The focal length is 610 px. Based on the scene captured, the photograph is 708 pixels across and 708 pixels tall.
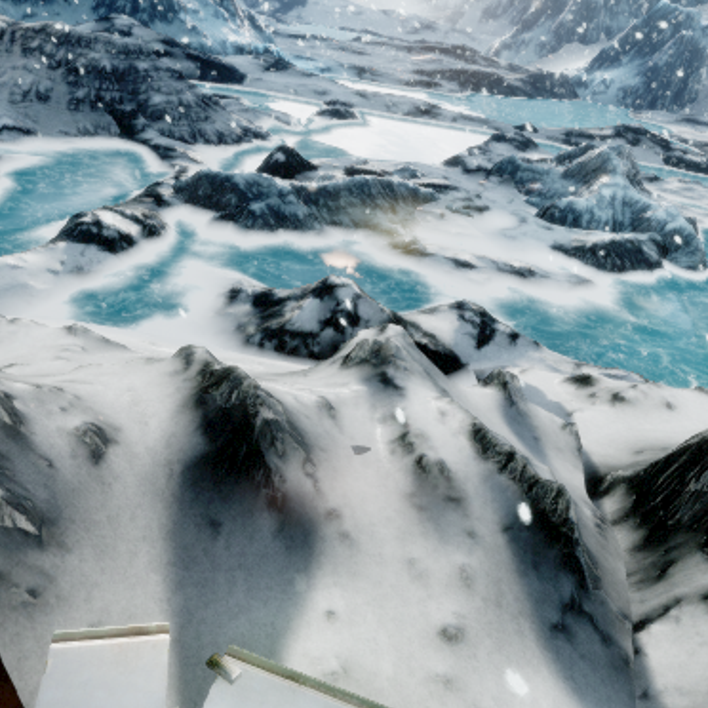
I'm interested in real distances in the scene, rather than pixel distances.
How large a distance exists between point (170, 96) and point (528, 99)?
2344 cm

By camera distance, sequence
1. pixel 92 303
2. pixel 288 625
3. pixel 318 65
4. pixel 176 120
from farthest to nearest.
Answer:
1. pixel 318 65
2. pixel 176 120
3. pixel 92 303
4. pixel 288 625

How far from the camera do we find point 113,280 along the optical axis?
21.3 feet

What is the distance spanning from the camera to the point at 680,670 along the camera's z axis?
7.87ft

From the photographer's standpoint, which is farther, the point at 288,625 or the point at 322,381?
the point at 322,381

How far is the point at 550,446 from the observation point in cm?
391

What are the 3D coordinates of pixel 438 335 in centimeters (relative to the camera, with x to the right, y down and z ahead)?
(83, -19, 585)

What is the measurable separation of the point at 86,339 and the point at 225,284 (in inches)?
94.8

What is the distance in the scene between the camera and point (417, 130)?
17.9 m

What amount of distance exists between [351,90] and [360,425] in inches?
735

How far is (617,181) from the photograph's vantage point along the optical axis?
10.7 m

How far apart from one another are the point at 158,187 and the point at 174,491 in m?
6.89

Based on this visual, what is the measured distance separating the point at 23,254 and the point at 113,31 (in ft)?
51.6

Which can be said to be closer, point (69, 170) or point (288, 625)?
point (288, 625)

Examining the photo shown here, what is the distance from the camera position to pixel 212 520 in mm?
2642

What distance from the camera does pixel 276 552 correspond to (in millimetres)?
2599

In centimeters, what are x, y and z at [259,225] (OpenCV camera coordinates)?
(-122, -170, 802)

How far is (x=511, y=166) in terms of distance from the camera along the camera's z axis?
12.2m

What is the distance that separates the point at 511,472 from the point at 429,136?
16026 mm

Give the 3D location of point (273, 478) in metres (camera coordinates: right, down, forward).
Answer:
(-0.36, 0.56, 2.79)

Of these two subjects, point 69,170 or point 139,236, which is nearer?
point 139,236

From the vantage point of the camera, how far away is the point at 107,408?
295 cm

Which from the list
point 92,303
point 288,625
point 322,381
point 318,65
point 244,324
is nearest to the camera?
point 288,625
